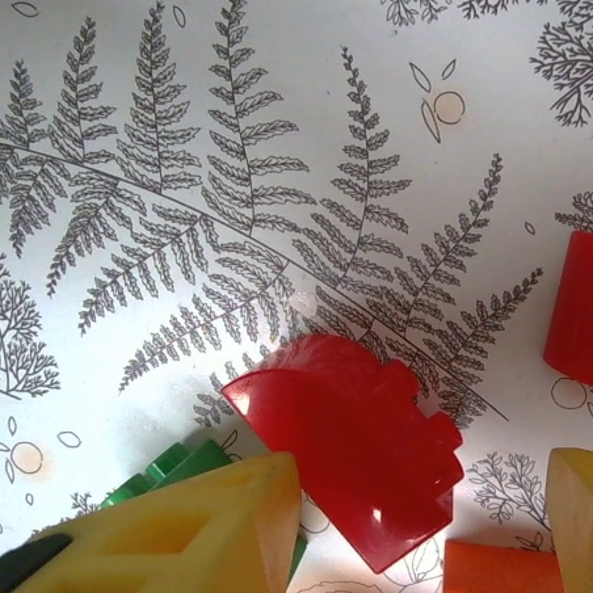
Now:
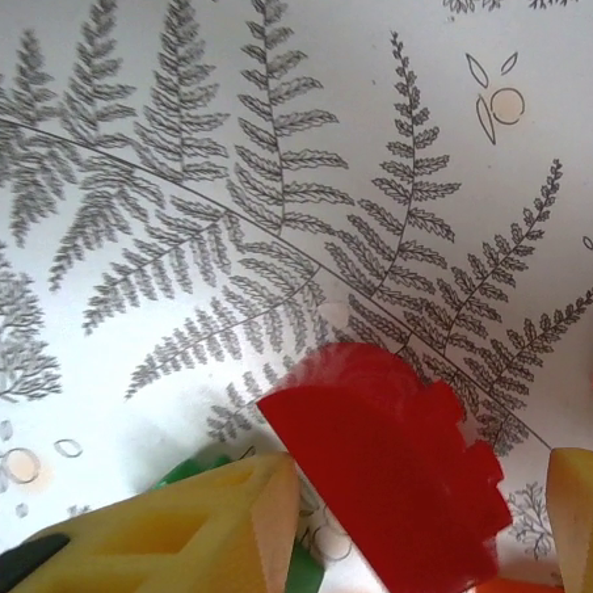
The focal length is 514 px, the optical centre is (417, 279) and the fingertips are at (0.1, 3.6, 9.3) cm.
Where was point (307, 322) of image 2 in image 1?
[279, 312]
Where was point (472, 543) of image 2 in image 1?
[435, 510]
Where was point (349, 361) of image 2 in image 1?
[316, 353]
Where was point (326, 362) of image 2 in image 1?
[295, 353]
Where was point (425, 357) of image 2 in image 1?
[387, 340]
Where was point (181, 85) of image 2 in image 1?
[156, 104]
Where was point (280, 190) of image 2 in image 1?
[249, 194]
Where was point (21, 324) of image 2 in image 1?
[22, 327]
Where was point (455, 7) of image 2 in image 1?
[398, 21]
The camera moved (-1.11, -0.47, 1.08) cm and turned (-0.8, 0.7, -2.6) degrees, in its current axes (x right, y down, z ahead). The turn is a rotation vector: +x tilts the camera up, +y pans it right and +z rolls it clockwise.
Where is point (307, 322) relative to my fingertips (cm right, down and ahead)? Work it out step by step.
Same point in image 1: (279, 312)
Lens distortion: small
With the camera's turn undone = (279, 312) rotated by (0.8, -0.7, 2.6) degrees = (271, 298)
Disparity in x = 271 - 307 = -36 px
Pixels from centre = 271 - 417 = -146 px
Depth = (focal length · move right - pixels from centre · move ahead) / disparity = (514 · (-1.11) - (-146) · 1.08) / (-36) = (-570.54 - (-157.68)) / (-36) = -412.86 / (-36) = 11.5 cm
Right of the camera = (x - centre x) · depth / focal length = (307 - 417) · 11.5 / 514 = -2.5 cm
Down from the camera = (y - centre y) · depth / focal length = (322 - 279) · 11.5 / 514 = 1.0 cm
Offset = (right, down, depth) - fingertips = (-2.5, 1.0, 11.5) - (0.1, 3.6, 9.3) = (-2.6, -2.6, 2.2) cm
If I closed now, would that point be between the fingertips? no
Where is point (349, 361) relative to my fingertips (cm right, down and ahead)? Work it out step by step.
Same point in image 1: (316, 353)
Lens distortion: small
With the camera's turn undone = (316, 353) rotated by (0.8, -0.7, 2.6) degrees = (307, 341)
Disparity in x = 307 - 349 = -42 px
Pixels from centre = 307 - 417 = -110 px
Depth = (focal length · move right - pixels from centre · move ahead) / disparity = (514 · (-1.11) - (-110) · 1.08) / (-42) = (-570.54 - (-118.8)) / (-42) = -451.74 / (-42) = 10.8 cm
Right of the camera = (x - centre x) · depth / focal length = (349 - 417) · 10.8 / 514 = -1.4 cm
Down from the camera = (y - centre y) · depth / focal length = (361 - 279) · 10.8 / 514 = 1.7 cm
Offset = (right, down, depth) - fingertips = (-1.4, 1.7, 10.8) - (0.1, 3.6, 9.3) = (-1.5, -1.9, 1.5) cm
If I closed now, would that point be between the fingertips? no
